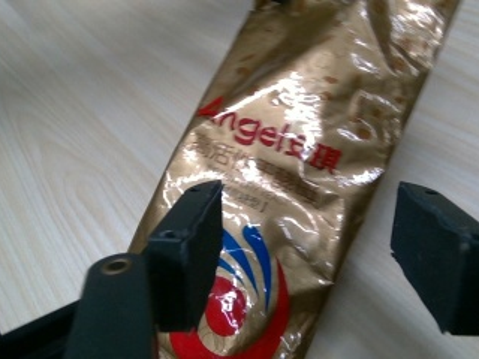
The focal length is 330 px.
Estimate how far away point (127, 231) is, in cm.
17.1
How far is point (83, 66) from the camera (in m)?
0.24
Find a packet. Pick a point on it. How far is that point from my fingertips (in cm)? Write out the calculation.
Where the fingertips would meet: at (302, 198), depth ≈ 11.2 cm
Packet: at (304, 112), depth ≈ 13.5 cm
Forward = object depth - fingertip depth = 13.5 - 11.2 = 2.3 cm
Right of the fingertips ≈ 0.3 cm
Down from the fingertips ≈ -3.4 cm
Total distance = sqrt(forward^2 + right^2 + down^2) = sqrt(2.3^2 + 0.3^2 + (-3.4)^2) = 4.1 cm
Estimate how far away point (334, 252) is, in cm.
12.6
